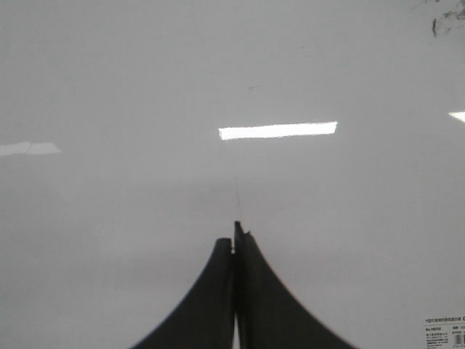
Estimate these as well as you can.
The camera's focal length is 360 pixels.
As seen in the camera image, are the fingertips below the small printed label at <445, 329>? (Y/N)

N.

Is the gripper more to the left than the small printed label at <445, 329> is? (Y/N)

Y.

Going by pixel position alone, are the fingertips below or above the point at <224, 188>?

The fingertips appear below the point at <224, 188> in the picture.

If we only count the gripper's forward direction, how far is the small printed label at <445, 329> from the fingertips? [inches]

Roughly 5.8 in ahead of the tips.

